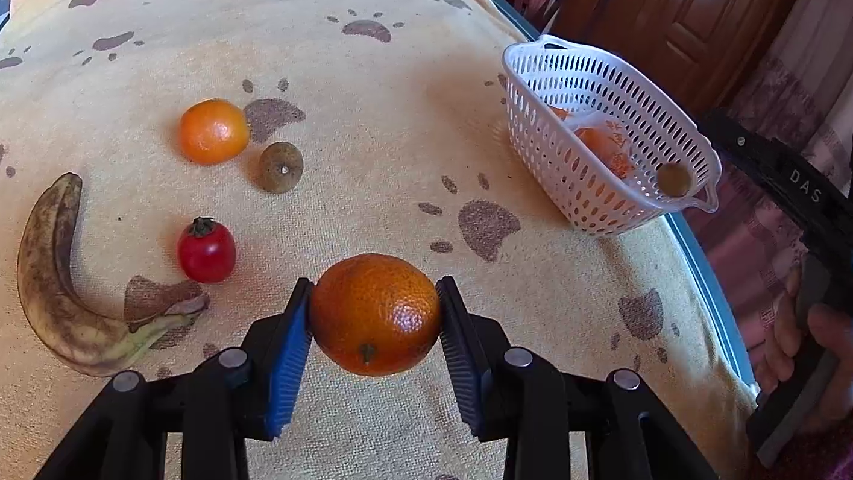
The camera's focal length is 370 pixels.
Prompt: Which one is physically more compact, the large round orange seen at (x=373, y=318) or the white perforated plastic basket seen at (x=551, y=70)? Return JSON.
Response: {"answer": "large round orange"}

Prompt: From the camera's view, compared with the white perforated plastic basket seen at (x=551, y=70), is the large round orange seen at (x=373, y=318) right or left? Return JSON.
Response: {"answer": "left"}

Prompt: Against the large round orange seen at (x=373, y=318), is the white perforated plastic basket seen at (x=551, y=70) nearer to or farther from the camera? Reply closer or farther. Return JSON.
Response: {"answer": "farther"}

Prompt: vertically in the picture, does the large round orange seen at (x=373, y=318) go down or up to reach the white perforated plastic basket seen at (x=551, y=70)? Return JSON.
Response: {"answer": "up"}

